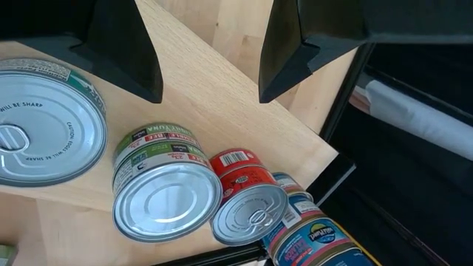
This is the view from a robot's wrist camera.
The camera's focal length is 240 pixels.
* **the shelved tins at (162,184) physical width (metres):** 0.085
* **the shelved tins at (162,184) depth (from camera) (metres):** 0.181
